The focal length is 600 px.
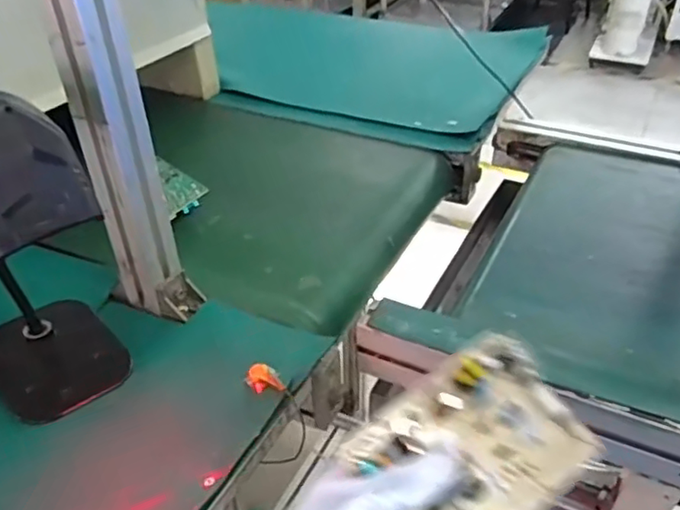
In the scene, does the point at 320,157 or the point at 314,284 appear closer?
the point at 314,284

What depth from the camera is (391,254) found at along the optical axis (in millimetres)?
689

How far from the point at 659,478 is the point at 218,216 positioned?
51.8 centimetres

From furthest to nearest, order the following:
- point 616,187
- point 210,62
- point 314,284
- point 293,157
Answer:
point 210,62 > point 293,157 > point 616,187 > point 314,284

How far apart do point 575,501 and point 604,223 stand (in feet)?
1.008

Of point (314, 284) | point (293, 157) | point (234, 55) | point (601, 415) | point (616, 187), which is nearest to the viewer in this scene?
point (601, 415)

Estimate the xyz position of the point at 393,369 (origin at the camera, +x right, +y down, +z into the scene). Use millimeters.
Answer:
(48, 105, 532)

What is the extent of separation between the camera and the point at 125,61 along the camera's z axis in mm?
474

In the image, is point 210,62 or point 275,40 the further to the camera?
point 275,40

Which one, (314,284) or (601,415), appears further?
(314,284)

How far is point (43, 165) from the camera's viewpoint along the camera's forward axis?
1.140 ft

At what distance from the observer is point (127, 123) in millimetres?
490

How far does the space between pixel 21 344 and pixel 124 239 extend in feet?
0.438

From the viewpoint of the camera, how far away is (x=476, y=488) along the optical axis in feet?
1.087

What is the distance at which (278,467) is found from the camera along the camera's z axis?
487mm

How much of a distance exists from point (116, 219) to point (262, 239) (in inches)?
7.26

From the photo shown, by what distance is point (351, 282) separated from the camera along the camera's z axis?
63.2cm

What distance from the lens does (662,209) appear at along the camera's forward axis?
69.2cm

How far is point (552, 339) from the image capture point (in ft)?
1.678

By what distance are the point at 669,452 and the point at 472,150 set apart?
19.65 inches

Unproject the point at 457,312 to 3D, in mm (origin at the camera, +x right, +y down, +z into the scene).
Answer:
(109, 56, 550)

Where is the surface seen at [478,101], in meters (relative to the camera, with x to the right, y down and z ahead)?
(0.195, -0.212, 0.874)

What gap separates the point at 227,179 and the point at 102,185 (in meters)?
0.257
